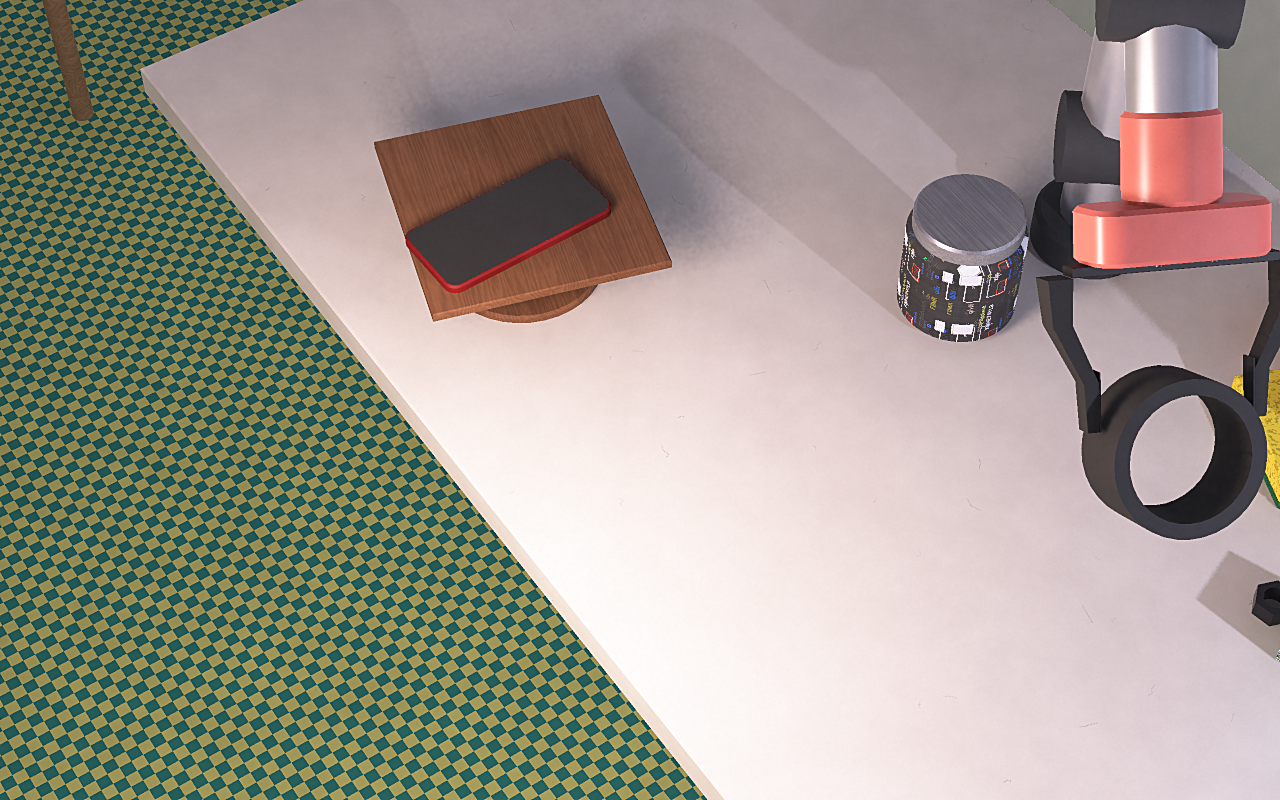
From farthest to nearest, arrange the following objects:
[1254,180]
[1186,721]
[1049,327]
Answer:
1. [1254,180]
2. [1186,721]
3. [1049,327]

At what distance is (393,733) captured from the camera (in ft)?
7.794

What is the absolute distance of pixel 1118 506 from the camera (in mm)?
1287

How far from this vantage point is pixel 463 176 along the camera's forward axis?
1.655 metres

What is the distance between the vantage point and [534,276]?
159.1cm

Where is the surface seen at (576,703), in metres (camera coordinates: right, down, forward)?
(-0.069, 0.330, 2.400)

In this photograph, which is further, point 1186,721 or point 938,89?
point 938,89

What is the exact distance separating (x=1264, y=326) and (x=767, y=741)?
1.342ft

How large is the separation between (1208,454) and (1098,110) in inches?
10.18

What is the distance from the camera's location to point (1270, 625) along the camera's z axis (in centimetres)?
148.4

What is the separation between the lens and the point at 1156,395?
4.144 ft

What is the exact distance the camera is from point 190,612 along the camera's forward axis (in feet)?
8.117

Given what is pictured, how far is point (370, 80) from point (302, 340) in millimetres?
946

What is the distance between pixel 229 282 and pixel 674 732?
1.509 metres

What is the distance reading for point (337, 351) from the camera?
2.720 m

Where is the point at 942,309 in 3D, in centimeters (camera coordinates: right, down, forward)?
(22.1, -6.6, 161.4)

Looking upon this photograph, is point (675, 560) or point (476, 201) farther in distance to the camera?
point (476, 201)

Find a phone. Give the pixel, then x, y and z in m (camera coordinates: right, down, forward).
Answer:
(507,225), at (-0.097, -0.127, 1.612)
